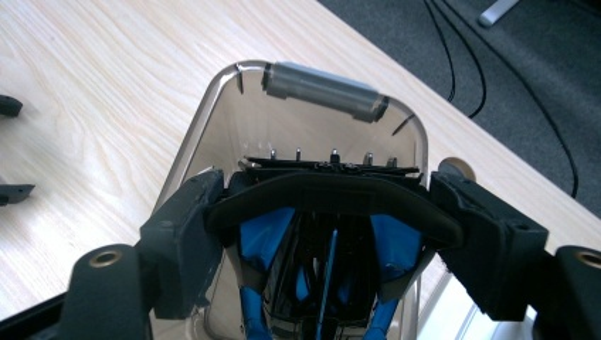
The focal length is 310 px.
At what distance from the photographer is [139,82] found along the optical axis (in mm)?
350

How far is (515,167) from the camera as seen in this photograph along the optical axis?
0.384 meters

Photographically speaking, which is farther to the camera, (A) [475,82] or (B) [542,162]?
(A) [475,82]

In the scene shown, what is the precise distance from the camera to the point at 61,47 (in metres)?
0.352

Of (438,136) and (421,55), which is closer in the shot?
(438,136)

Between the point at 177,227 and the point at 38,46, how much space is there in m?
0.420

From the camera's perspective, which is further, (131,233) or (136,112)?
(136,112)

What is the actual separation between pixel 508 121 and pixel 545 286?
1375 millimetres

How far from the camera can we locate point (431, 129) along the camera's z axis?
0.387 meters

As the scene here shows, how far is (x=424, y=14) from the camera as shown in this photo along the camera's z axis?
1.333 meters

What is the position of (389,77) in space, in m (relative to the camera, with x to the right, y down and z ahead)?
(0.118, -0.123, 0.407)

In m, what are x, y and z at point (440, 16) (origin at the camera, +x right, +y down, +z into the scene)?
(0.616, -0.675, 1.344)

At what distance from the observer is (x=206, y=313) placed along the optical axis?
279 mm

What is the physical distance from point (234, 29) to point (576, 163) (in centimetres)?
137.8

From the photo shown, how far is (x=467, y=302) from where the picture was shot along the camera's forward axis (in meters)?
0.316

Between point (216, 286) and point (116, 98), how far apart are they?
0.761 feet

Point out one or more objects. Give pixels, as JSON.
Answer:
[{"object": "clear grey plastic tub", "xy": [322, 88]}]

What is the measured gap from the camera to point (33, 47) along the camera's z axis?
34.7 cm
